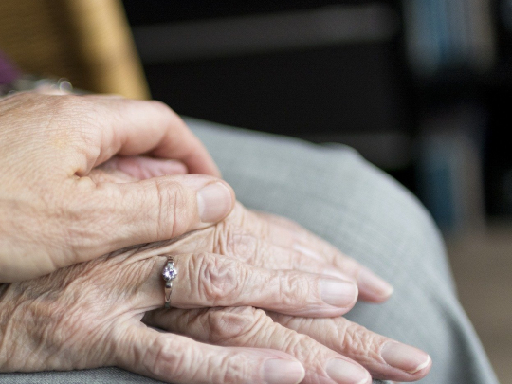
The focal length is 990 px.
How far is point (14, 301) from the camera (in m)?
0.34
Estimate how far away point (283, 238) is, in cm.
38.0
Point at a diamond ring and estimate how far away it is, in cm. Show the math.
Position in the image: (169, 280)
Endpoints: (167, 308), (170, 256)
Size in pixels = √((170 - 167)² + (308 - 256)²) = 52 px
Real size ≈ 1.8 cm
Depth = focal length · real size / size in pixels = 990 · 1.8 / 52 = 34.3 cm
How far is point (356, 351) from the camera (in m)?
0.34
